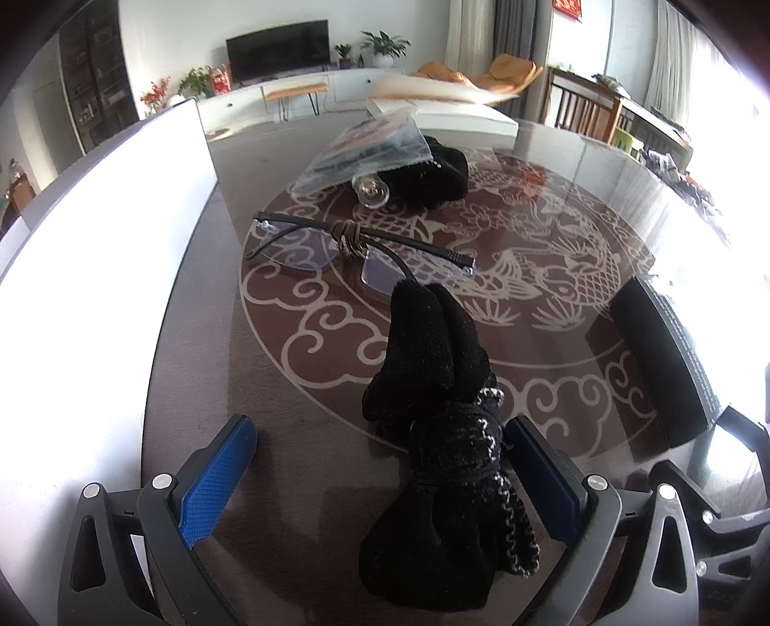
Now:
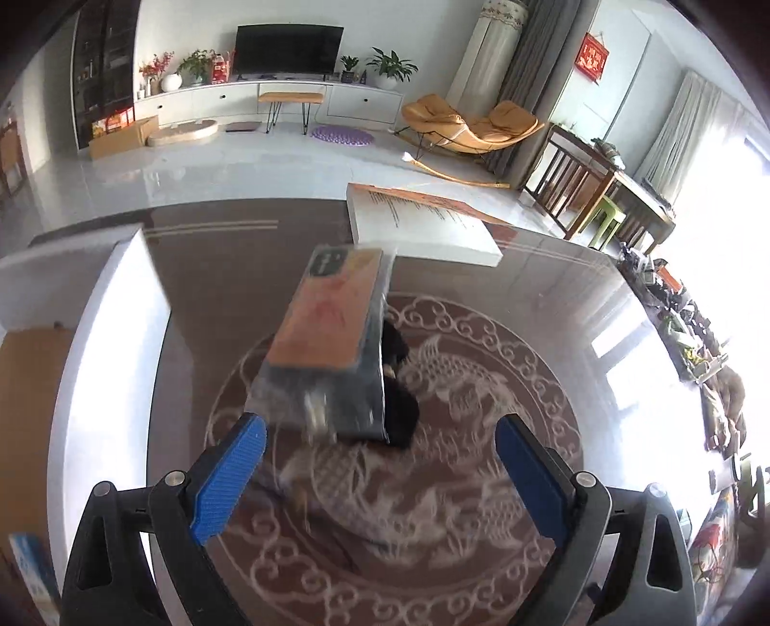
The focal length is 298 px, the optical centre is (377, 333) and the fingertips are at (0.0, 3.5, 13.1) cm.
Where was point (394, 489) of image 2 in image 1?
[464, 247]
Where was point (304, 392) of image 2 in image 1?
[353, 163]
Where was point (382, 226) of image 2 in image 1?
[403, 108]
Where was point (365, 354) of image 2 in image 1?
[408, 136]
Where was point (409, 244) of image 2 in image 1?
[430, 116]
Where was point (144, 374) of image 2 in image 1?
[190, 211]
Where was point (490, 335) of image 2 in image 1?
[524, 166]
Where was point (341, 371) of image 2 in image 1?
[384, 140]
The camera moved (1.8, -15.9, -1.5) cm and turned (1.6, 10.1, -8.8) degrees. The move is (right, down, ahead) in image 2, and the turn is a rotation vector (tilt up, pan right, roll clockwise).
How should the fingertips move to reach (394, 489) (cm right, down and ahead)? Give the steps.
Match in image 1: (464, 247)
Lens distortion: too large to triangulate
Depth by eye ≈ 20.0 cm
Right of the camera ≈ 1.3 cm
Down from the camera ≈ 11.7 cm
From the fingertips = (right, down, depth) - fingertips = (1.3, 11.7, 20.0) - (0.0, 3.5, 13.1) = (1.3, 8.2, 6.9) cm
Would the fingertips close on that exact spot? no
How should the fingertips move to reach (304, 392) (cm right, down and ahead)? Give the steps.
Match in image 1: (353, 163)
Lens distortion: too large to triangulate
Depth by eye ≈ 19.2 cm
Right of the camera = (x - centre x) × depth / focal length = (304 - 377) × 19.2 / 298 = -4.7 cm
Down from the camera = (y - centre y) × depth / focal length = (392 - 333) × 19.2 / 298 = 3.8 cm
From the fingertips = (right, down, depth) - fingertips = (-4.7, 3.8, 19.2) - (0.0, 3.5, 13.1) = (-4.7, 0.3, 6.1) cm
Would the fingertips close on that exact spot? no
